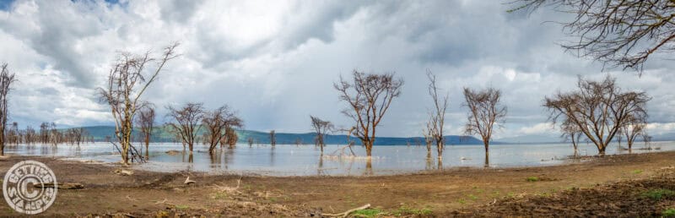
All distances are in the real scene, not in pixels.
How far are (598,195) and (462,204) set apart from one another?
3.28 metres

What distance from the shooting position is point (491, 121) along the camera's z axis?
1657 inches

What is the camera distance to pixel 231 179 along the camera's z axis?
16.7m

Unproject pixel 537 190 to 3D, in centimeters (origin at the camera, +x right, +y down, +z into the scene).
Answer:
(647, 263, 1155)

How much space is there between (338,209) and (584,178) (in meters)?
10.9

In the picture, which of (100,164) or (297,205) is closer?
(297,205)

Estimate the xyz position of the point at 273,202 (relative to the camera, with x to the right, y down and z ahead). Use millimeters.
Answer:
(-2021, 2958, 11352)

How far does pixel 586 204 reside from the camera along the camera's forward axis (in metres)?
7.86

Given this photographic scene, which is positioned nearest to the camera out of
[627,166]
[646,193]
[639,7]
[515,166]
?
[639,7]

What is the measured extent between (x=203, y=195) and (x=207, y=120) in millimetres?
48374

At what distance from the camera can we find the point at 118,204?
8570 mm

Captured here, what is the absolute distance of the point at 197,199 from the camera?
10.6m

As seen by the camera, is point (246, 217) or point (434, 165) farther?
point (434, 165)

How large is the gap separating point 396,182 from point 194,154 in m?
43.7

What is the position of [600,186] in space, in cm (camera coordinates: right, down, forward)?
(799, 235, 1088)

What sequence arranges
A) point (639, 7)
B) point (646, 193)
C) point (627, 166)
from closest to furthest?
1. point (639, 7)
2. point (646, 193)
3. point (627, 166)

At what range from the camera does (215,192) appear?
41.5ft

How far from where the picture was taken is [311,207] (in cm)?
1030

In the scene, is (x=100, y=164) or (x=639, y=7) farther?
(x=100, y=164)

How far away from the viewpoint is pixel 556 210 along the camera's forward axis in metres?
7.47

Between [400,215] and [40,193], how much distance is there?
8599mm

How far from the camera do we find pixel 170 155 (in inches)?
1823

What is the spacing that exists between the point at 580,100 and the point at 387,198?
38.6 meters
